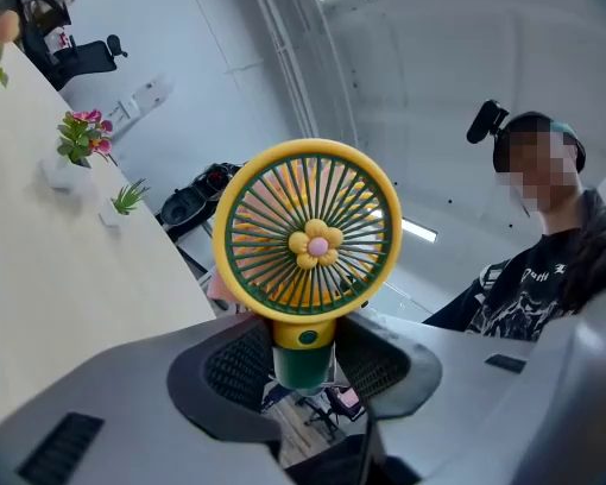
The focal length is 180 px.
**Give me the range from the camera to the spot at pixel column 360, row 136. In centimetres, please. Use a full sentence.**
From the lens, the spot at pixel column 360, row 136 is about 313.9cm away.

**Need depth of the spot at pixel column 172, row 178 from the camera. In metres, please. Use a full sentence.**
The spot at pixel column 172, row 178 has a depth from the camera of 2.056m.

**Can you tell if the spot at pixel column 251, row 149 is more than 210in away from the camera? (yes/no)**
No

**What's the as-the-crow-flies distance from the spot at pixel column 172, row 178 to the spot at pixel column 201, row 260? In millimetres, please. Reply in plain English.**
Straight-line distance, the spot at pixel column 172, row 178 to the spot at pixel column 201, row 260: 1436mm.

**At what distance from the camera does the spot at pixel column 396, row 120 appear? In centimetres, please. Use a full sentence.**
The camera is separated from the spot at pixel column 396, row 120 by 237.5cm.

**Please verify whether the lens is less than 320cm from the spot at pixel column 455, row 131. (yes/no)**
Yes

